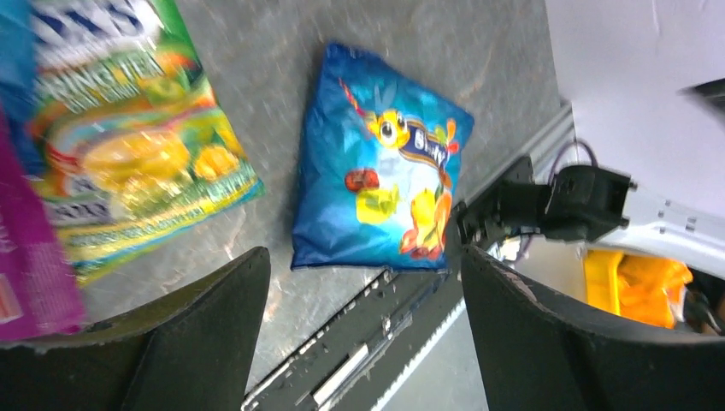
Only counting the approach direction, the blue bag near column 386, row 132 is forward of the fingertip plane by 171 mm.
As far as I can tell, the magenta-purple candy bag near column 41, row 304 is 138 mm from the camera.
To reach the magenta-purple candy bag near column 41, row 304, the hand has to go left.
To reach the blue bag near column 386, row 132, the hand has to go right.
